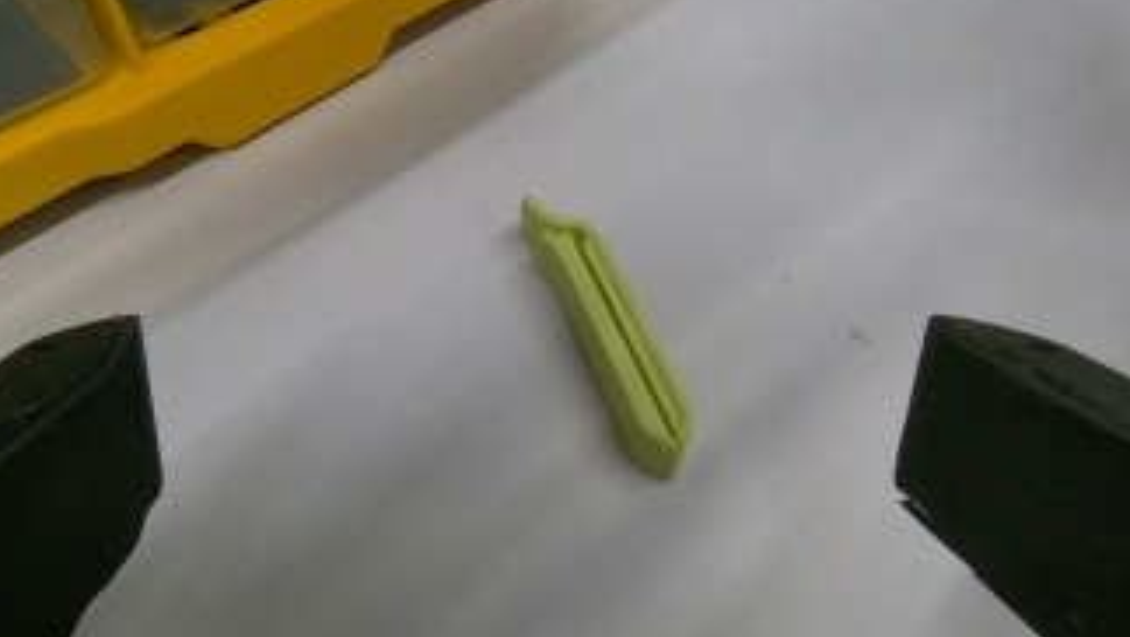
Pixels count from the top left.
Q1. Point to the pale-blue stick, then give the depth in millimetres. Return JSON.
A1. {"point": null, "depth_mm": null}

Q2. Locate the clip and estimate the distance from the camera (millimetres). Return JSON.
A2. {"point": [610, 337], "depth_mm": 142}

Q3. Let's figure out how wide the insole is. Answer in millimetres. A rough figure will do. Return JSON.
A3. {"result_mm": null}

